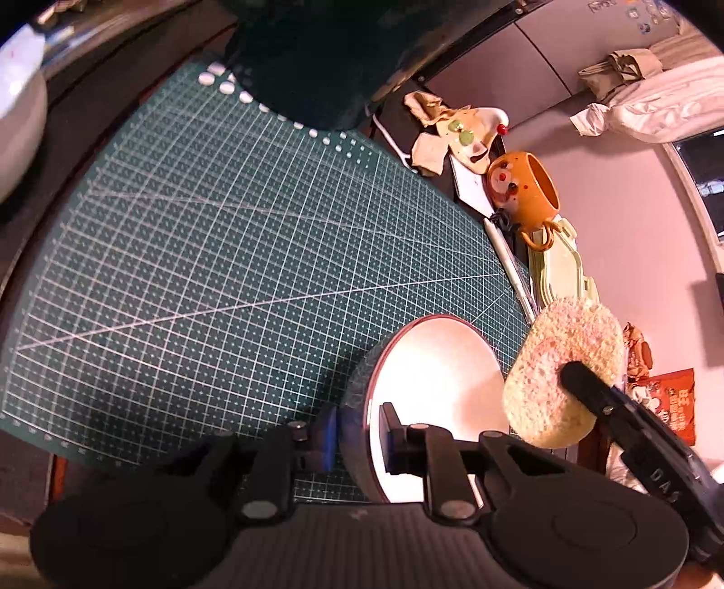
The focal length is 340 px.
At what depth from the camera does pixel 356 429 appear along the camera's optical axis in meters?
0.13

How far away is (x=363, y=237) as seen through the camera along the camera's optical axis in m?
0.24

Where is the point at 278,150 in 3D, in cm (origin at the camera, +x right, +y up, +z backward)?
(-5.8, 12.9, -21.1)

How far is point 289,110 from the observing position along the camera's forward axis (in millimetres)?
214

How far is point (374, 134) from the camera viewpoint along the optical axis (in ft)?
0.93

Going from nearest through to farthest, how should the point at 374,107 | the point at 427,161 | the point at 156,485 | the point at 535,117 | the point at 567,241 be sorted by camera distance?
the point at 156,485 → the point at 374,107 → the point at 427,161 → the point at 567,241 → the point at 535,117

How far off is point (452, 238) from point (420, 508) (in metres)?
0.29

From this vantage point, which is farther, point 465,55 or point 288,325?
point 465,55

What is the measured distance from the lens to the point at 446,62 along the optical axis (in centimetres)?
115.0

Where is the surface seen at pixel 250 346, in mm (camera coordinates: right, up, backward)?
(-60, -9, -178)

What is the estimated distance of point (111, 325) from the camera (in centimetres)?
13.4

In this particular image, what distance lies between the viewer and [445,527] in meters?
0.05

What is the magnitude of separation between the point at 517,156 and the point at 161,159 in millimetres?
389

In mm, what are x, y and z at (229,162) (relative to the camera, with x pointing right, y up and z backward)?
(-84, 109, -187)

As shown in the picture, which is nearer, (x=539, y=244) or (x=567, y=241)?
(x=539, y=244)

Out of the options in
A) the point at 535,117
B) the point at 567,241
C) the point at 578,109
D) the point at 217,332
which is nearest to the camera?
the point at 217,332

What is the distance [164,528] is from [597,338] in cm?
21.6

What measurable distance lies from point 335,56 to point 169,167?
0.13m

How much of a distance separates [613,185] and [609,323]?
1.41 m

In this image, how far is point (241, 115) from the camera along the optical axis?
19.7 cm

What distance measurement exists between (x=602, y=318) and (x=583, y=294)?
36.6 centimetres

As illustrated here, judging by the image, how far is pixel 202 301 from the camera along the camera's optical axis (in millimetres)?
166

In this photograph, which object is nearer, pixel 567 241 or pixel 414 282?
pixel 414 282
